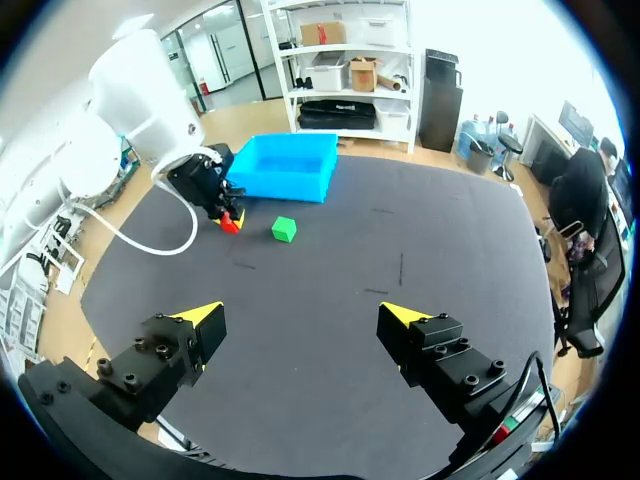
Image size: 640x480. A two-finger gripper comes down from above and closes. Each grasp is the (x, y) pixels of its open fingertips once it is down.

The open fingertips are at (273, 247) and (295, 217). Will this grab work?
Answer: Yes

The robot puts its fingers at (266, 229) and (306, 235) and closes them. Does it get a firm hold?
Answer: Yes

